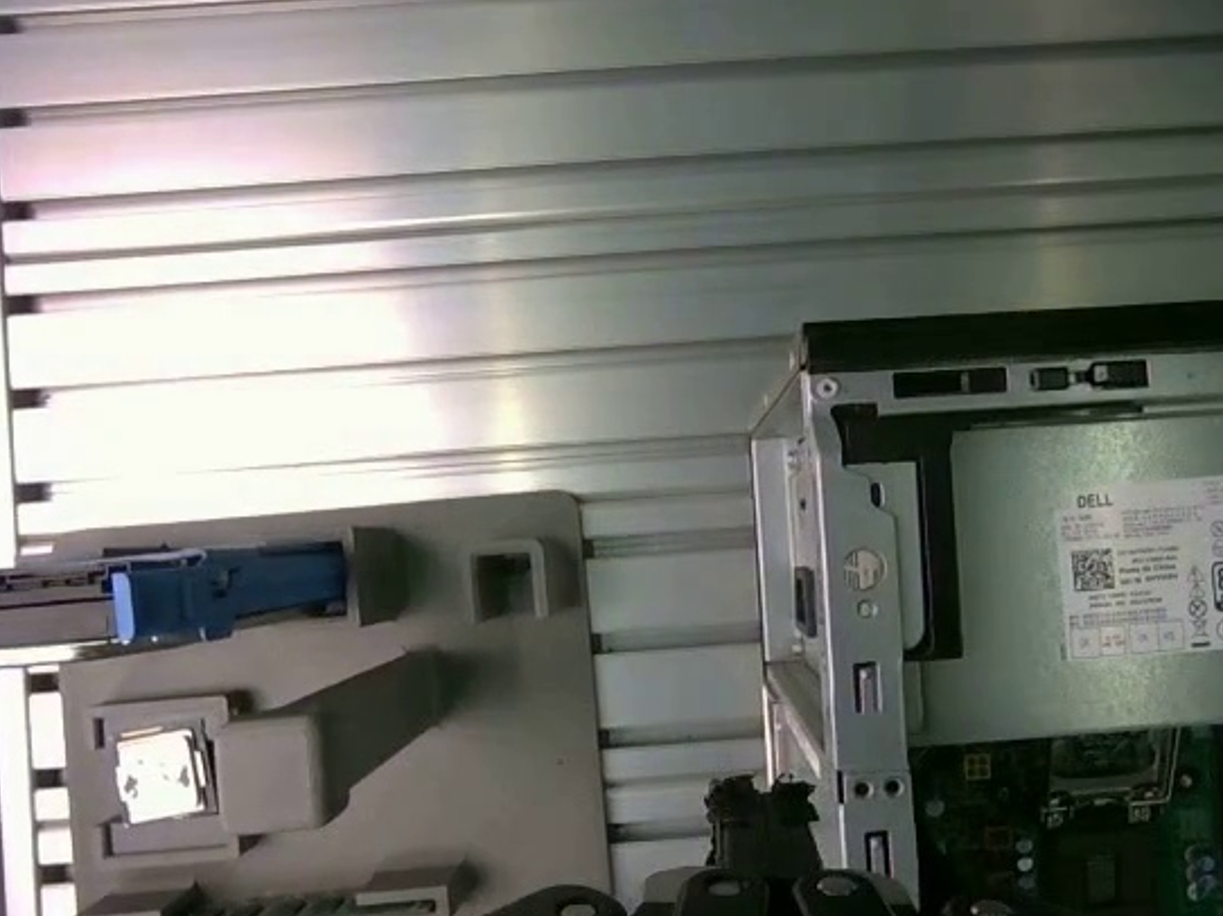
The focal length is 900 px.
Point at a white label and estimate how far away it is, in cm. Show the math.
Position in the image: (1174, 569)
Edges: (1207, 477), (1220, 648)
Apparent size = sqrt((1220 - 1207)^2 + (648 - 477)^2) = 171 px
Real size: about 4.2 cm
Depth = focal length * real size / apparent size = 900 * 4.2 / 171 = 22.1 cm
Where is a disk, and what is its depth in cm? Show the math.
Position in the image: (229, 596)
Edges: (224, 549), (232, 632)
Apparent size = sqrt((232 - 224)^2 + (632 - 549)^2) = 83 px
Real size: about 2.3 cm
Depth = focal length * real size / apparent size = 900 * 2.3 / 83 = 24.9 cm
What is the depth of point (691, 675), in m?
0.371
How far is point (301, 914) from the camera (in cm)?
34.2
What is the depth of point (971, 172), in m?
0.379
